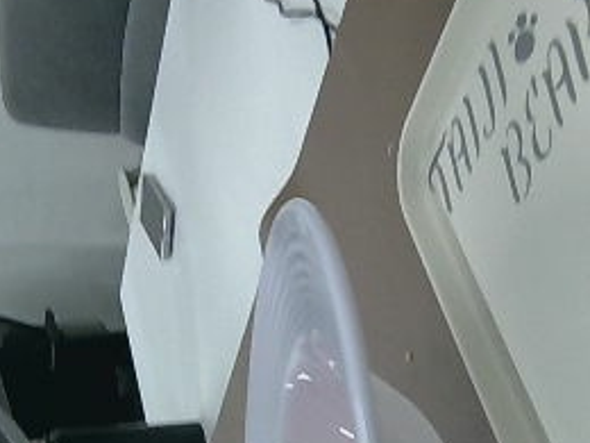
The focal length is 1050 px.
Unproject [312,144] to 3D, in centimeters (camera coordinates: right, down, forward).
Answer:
(1.1, -4.7, 65.0)

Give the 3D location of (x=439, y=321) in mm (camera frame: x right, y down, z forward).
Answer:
(69, 48, 501)

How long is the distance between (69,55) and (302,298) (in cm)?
200.3

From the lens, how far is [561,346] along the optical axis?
15.83 inches

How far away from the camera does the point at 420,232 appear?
1.626 feet

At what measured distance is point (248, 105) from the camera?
1094 mm

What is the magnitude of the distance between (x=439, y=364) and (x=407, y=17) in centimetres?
17.3

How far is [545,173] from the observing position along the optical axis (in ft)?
1.363

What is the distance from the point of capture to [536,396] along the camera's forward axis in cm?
41.8

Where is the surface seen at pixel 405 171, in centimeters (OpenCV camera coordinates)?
(5.4, -2.4, 51.3)

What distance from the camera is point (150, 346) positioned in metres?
1.526

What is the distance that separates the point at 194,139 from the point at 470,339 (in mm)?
875

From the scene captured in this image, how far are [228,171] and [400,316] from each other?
0.648 m

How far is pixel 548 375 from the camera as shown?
1.350 feet

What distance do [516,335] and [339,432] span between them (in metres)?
0.177

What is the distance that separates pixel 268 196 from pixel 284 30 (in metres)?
0.157

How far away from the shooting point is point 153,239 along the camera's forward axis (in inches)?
57.21

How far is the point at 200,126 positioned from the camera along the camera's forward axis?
1.261 meters
